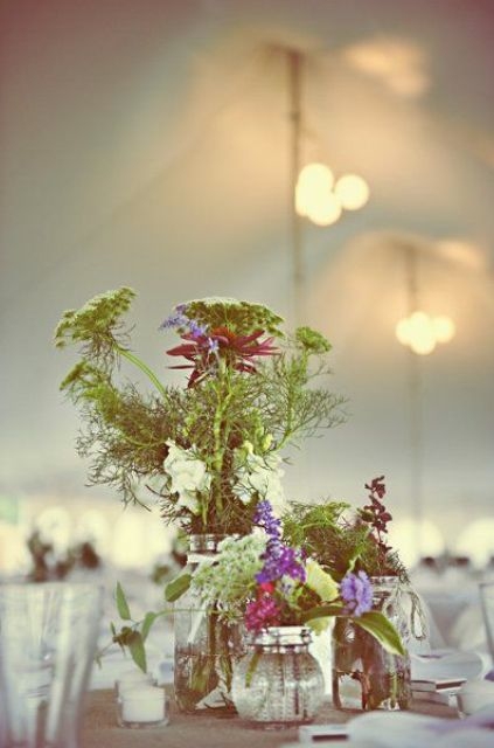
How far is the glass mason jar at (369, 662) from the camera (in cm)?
118.7
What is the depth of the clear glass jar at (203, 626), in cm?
121.5
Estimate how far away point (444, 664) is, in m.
1.529
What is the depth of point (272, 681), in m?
1.097
